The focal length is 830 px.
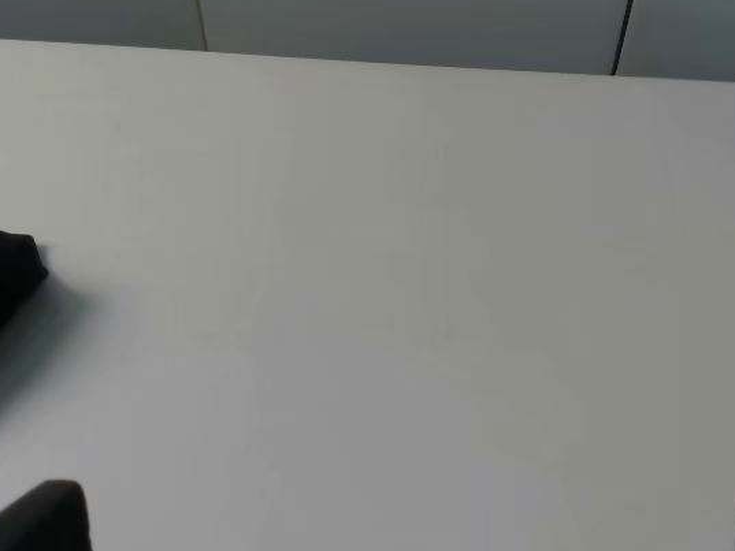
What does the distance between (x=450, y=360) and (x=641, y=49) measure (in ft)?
1.405

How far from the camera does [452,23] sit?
30.02 inches

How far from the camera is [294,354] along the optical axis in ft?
1.568

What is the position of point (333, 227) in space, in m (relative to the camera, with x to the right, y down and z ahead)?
(-0.022, -0.031, 0.546)

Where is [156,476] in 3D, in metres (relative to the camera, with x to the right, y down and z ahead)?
(-0.107, 0.102, 0.426)

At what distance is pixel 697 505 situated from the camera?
1.343ft

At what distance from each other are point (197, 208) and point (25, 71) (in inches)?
8.04

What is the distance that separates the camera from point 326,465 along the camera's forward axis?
1.404 feet

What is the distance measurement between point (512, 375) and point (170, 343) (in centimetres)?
19.7

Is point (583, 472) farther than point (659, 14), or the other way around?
point (659, 14)

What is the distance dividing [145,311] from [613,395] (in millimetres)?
274

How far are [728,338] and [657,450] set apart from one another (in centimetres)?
9.8

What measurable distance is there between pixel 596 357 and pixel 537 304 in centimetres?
4.9

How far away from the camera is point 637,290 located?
20.06 inches

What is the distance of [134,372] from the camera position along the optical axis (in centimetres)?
47.1

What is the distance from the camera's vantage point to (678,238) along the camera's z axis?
54.0cm

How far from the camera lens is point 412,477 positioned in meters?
0.421

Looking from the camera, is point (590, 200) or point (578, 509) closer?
point (578, 509)

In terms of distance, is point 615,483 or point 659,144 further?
point 659,144

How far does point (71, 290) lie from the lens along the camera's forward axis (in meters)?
0.510

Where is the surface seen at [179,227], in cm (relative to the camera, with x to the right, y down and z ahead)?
(-12.1, -3.1, 54.4)
